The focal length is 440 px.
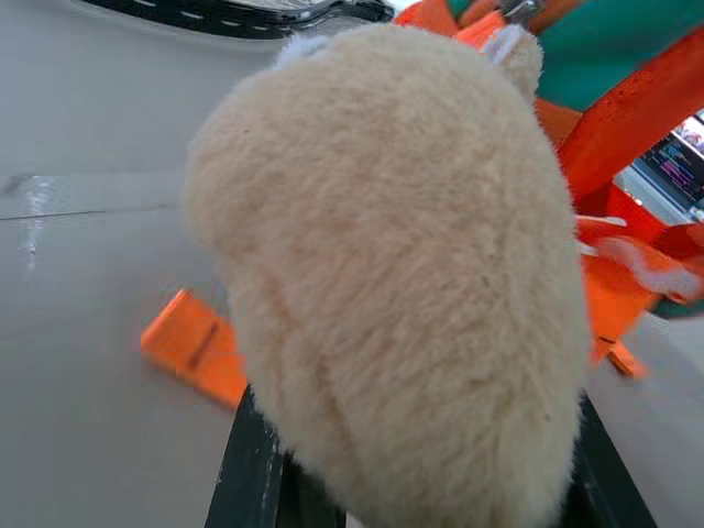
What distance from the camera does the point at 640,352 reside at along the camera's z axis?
33.5 centimetres

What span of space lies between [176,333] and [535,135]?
129 millimetres

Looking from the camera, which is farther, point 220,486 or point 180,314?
point 180,314

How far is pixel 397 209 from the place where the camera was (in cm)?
5.6

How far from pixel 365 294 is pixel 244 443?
0.031 meters

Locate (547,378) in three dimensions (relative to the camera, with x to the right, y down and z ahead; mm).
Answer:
(27, 16, 59)

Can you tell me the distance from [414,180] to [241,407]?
45mm

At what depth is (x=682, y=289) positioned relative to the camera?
15.9cm

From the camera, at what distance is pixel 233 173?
60 millimetres

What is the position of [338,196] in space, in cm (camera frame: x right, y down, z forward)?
(-0.2, -0.9, 5.7)

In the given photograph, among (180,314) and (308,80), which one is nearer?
(308,80)

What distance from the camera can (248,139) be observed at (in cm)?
6.0

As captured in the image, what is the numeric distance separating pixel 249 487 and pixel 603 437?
0.055m

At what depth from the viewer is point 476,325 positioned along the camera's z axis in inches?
2.18

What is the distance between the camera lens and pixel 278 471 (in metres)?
0.061

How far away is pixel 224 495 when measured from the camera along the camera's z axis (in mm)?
59

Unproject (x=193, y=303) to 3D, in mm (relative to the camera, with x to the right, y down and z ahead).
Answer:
(-58, 14, 159)

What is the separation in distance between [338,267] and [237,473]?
3.3 cm

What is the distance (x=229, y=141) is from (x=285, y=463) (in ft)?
0.152

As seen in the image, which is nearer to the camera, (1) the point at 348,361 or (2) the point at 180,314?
(1) the point at 348,361

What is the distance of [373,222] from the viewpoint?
0.056 meters
